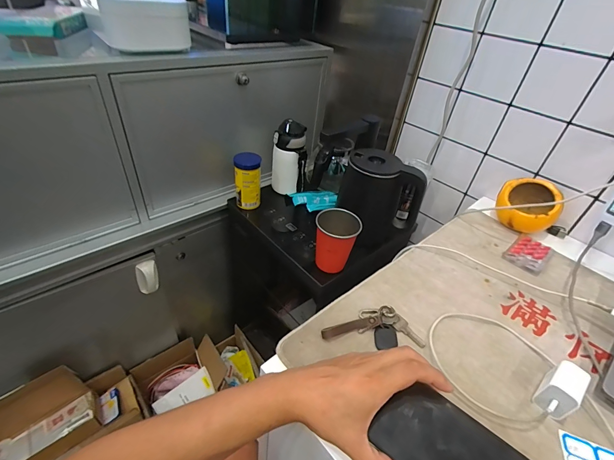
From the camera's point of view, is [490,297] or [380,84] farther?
[380,84]

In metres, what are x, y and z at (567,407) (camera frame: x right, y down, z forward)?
(0.258, 0.176, 0.310)

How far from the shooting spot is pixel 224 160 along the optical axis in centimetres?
74.7

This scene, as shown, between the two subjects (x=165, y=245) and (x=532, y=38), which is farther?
(x=165, y=245)

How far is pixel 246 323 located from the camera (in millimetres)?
1172

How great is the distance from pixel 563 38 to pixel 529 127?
0.144 meters

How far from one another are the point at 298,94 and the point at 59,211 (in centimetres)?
60.8

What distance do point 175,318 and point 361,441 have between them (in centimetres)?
96.6

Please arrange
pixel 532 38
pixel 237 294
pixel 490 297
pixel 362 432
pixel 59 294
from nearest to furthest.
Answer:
pixel 362 432 < pixel 490 297 < pixel 532 38 < pixel 59 294 < pixel 237 294

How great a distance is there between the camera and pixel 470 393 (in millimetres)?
337

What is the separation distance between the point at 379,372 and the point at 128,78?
22.22 inches

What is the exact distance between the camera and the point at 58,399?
2.619 ft

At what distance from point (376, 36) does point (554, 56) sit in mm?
341

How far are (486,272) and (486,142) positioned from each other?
1.002 ft

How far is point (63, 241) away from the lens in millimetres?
619

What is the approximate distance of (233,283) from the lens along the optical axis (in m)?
1.062

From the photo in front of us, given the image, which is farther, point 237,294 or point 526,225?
point 237,294

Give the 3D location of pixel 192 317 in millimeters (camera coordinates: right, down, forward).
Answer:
(-405, 308, 1107)

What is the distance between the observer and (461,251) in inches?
20.54

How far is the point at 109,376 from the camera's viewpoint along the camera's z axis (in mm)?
871

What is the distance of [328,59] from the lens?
2.495ft

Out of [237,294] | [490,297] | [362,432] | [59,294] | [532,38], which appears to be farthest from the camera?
[237,294]

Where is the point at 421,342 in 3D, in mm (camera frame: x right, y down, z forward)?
(139, 136, 379)
